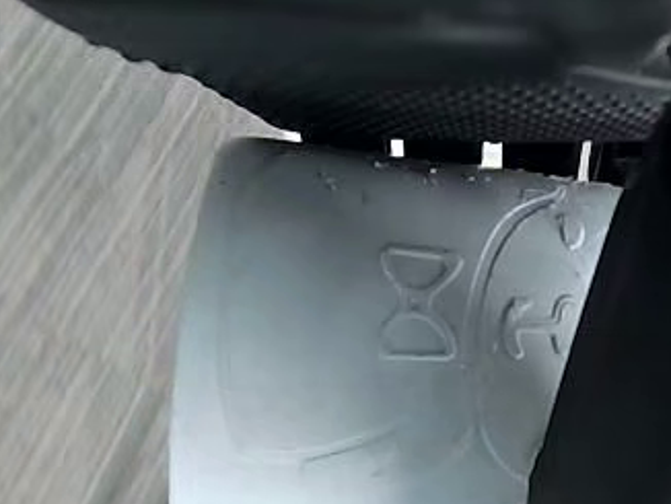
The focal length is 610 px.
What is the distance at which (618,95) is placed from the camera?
0.06 m

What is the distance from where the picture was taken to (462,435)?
77mm

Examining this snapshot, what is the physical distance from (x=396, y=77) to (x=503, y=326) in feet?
0.11

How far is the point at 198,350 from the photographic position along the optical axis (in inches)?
3.35

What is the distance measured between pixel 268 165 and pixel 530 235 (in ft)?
0.12

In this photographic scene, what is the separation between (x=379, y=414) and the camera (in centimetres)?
8.0

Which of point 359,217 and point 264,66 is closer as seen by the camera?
point 264,66

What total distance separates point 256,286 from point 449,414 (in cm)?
3.0

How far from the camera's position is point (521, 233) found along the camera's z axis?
3.16 inches

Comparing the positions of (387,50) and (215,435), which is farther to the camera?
(215,435)

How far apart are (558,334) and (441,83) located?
0.04 metres

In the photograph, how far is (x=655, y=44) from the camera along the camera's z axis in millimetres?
45

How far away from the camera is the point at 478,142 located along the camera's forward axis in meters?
0.09

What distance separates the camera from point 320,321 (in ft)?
0.27

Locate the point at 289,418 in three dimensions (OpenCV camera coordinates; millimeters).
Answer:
(-6, 21, 82)

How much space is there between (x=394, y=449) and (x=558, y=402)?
0.03 meters

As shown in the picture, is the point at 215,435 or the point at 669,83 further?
the point at 215,435

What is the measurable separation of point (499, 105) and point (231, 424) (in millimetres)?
52

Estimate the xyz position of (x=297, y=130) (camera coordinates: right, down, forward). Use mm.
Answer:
(-5, -17, 96)

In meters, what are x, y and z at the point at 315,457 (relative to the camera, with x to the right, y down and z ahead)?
(-0.003, 0.027, 0.081)

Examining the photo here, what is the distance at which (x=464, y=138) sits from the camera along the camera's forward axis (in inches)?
3.28
